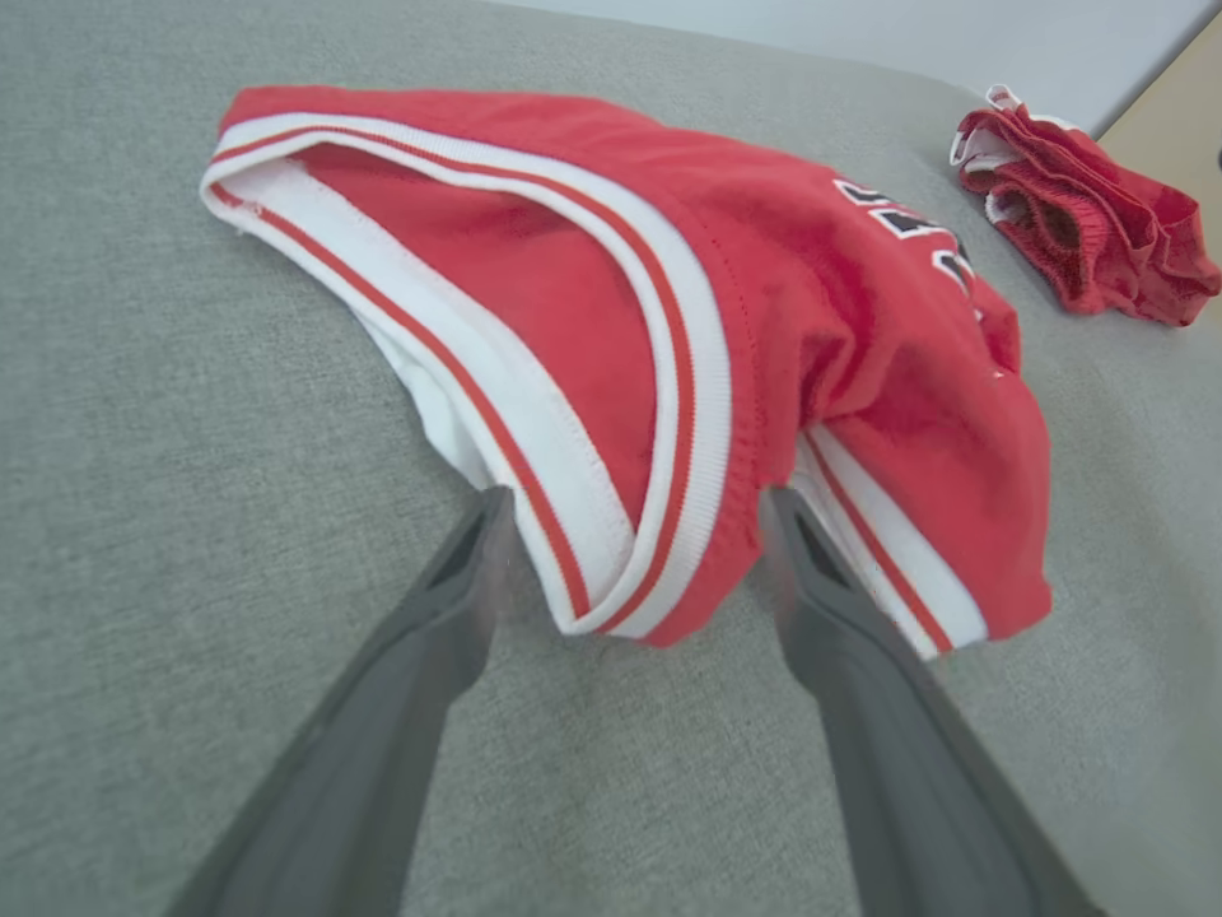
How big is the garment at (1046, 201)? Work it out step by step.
Real size ≈ 17.2 cm
Endpoints: (953, 144), (1205, 301)
Size in pixels = √((1205 - 953)² + (301 - 144)²) = 297 px
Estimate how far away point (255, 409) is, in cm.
14.0
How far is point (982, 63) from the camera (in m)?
0.802
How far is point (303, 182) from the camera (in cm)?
16.0
